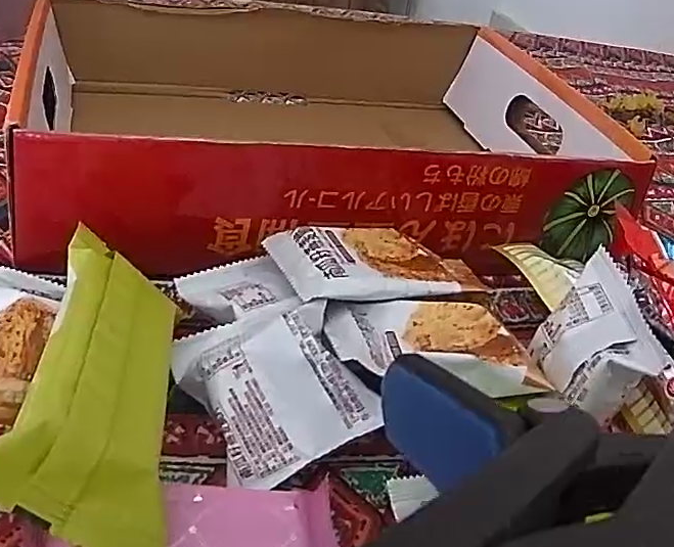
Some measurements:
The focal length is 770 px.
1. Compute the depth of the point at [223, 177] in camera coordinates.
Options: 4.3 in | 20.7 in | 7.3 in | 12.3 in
12.3 in
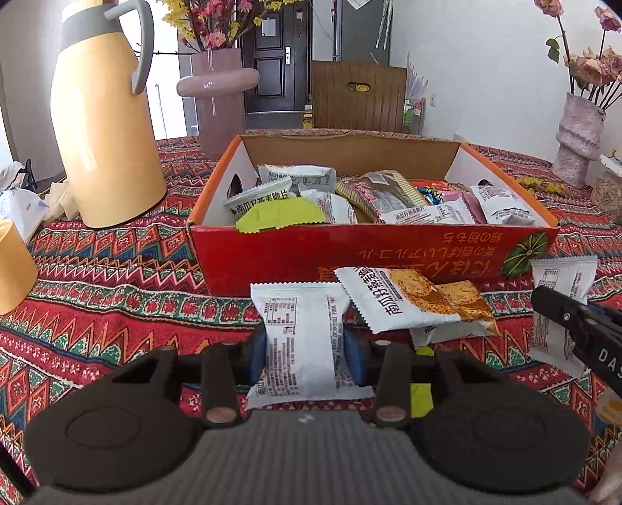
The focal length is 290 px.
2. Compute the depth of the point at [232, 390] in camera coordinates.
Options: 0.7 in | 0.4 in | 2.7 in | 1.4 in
2.7 in
